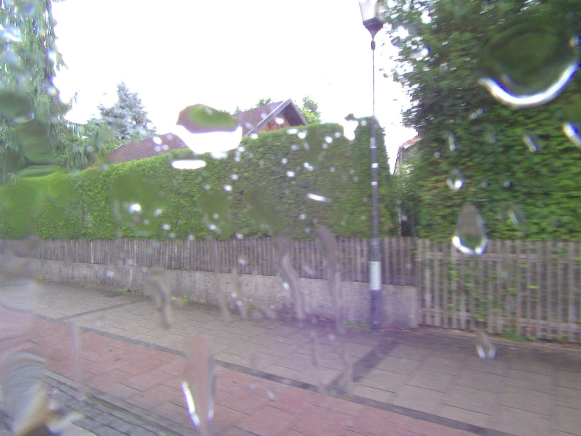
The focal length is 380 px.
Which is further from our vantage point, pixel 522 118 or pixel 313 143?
pixel 313 143

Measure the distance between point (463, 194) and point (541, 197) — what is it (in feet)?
2.50

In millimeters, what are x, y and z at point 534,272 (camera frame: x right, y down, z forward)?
(2491, 537, 3743)

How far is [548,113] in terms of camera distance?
149 inches

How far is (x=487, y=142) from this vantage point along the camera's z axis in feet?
13.0

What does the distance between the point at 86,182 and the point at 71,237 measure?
1.53 meters

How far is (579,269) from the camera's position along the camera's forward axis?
352cm

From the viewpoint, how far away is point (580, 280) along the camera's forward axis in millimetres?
3567

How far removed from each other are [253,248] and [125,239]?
3.56 metres

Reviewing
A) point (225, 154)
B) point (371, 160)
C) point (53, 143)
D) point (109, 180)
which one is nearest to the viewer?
point (371, 160)

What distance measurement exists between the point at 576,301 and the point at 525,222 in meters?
0.85

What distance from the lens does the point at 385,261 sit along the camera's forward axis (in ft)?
16.2

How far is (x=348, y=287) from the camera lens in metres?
5.01

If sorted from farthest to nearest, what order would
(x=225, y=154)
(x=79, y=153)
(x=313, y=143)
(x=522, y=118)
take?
(x=79, y=153)
(x=225, y=154)
(x=313, y=143)
(x=522, y=118)

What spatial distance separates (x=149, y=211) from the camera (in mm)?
7651

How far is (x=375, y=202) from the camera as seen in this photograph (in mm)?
4632

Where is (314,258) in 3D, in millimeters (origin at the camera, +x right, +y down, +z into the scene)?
(347, 560, 5393)

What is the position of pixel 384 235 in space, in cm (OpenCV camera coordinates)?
(121, 22, 482)

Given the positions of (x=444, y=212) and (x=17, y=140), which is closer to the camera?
(x=444, y=212)

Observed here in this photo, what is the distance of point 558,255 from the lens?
3.67 meters

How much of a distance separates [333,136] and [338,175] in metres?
0.51

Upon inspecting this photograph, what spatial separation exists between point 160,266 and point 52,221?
4596mm

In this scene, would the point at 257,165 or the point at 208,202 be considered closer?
the point at 257,165
